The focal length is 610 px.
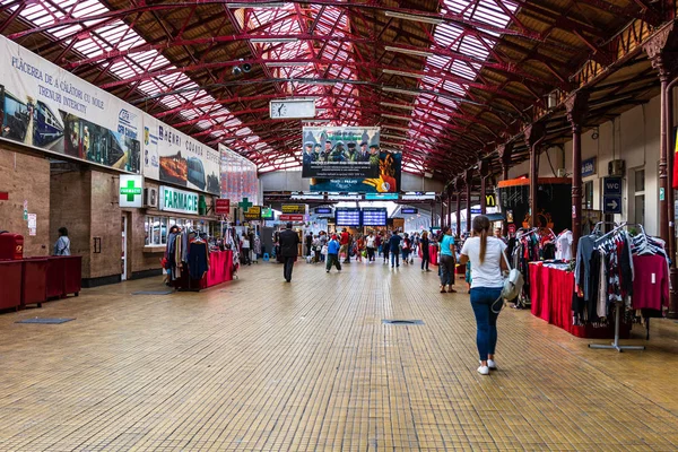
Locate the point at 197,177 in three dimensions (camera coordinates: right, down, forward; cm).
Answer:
(-607, -205, 2628)

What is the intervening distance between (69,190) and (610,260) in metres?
14.0

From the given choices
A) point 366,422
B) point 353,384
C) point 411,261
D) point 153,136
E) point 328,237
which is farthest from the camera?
point 328,237

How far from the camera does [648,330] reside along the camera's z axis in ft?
26.7

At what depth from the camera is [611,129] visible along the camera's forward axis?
2072 cm

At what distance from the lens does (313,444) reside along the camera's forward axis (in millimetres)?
4023

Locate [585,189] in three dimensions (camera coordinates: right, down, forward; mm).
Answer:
(9415, -1400, 23422)

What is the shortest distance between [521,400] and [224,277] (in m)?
13.8

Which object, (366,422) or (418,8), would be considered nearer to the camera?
(366,422)

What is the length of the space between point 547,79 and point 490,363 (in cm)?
1275

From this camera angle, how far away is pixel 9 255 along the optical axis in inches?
436

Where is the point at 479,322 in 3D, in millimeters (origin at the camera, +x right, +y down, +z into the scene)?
(1415, 972, 6180)

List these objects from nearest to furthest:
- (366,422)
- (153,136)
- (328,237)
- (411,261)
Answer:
(366,422) → (153,136) → (411,261) → (328,237)

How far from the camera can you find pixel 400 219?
57.5 meters

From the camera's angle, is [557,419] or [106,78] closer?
[557,419]

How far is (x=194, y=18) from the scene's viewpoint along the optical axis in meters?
17.3

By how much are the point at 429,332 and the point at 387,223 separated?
29.8m

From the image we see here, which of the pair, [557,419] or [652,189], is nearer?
[557,419]

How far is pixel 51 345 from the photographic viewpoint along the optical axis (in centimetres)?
762

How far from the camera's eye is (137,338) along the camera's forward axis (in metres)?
8.20

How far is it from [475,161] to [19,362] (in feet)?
93.6

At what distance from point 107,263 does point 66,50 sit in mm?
5877

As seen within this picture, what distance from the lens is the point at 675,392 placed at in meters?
5.42
